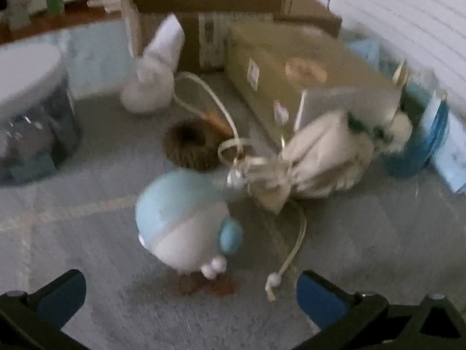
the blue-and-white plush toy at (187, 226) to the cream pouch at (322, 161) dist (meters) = 0.078
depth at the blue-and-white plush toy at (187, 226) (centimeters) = 14.4
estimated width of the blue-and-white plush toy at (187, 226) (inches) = 2.1
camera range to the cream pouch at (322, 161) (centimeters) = 16.0
